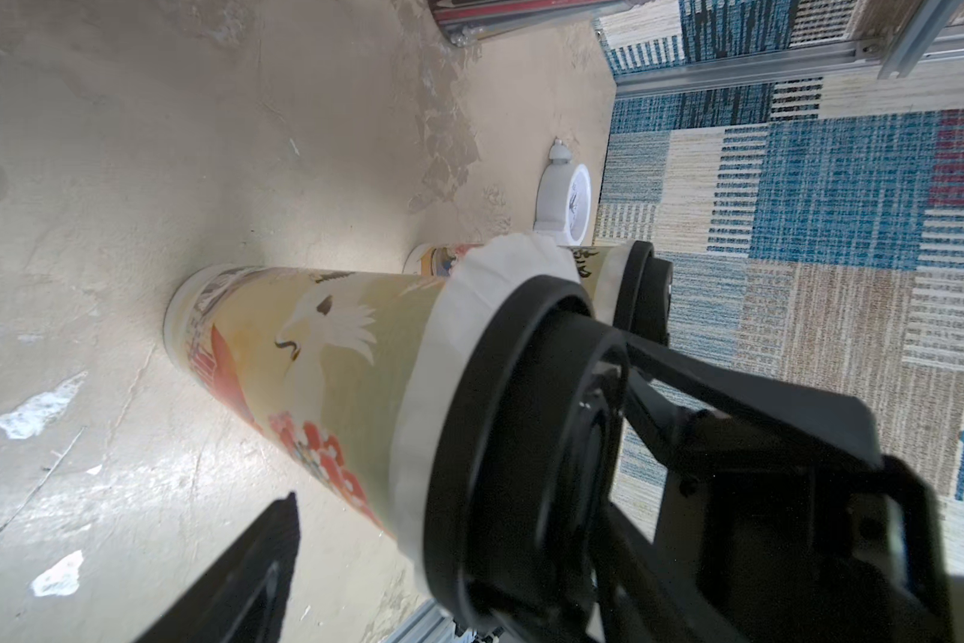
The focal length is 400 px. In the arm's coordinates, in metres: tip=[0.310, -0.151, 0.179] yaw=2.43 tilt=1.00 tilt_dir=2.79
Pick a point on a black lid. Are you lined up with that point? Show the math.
Black lid: pixel (487, 411)
Going straight down, the gripper lands at: (322, 460)
Offset right in the image ≈ 0.000 m
Offset up in the image ≈ 0.029 m
Image right, in the arm's axes = (cos(yaw), sin(yaw)) = (cos(2.43), sin(2.43)) = (-0.757, 0.653)
Image up, in the arm's axes = (-sin(yaw), cos(yaw)) = (-0.653, -0.757)
Move = offset right × image right + offset up × image up = 0.000 × (-0.757, 0.653) + 0.029 × (-0.653, -0.757) = (-0.019, -0.022) m
Goal = tip + move = (0.310, -0.151) + (-0.019, -0.022) = (0.291, -0.173) m
Length of the move = √((-0.019)² + (-0.022)²) = 0.029 m
Lined up (within 0.02 m)? 0.029 ≥ 0.02, so no
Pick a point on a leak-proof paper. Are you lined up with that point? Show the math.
Leak-proof paper: pixel (424, 438)
Going straight down, the gripper lands at: (322, 460)
Offset right in the image ≈ -0.005 m, ignoring height (the point only appears right of the landing spot because of the viewpoint)
Offset up in the image ≈ 0.022 m
Image right, in the arm's axes = (cos(yaw), sin(yaw)) = (cos(2.43), sin(2.43)) = (-0.757, 0.653)
Image up, in the arm's axes = (-sin(yaw), cos(yaw)) = (-0.653, -0.757)
Move = offset right × image right + offset up × image up = -0.005 × (-0.757, 0.653) + 0.022 × (-0.653, -0.757) = (-0.011, -0.020) m
Goal = tip + move = (0.310, -0.151) + (-0.011, -0.020) = (0.299, -0.171) m
Length of the move = √((-0.011)² + (-0.020)²) = 0.023 m
Lined up (within 0.02 m)? 0.023 ≥ 0.02, so no
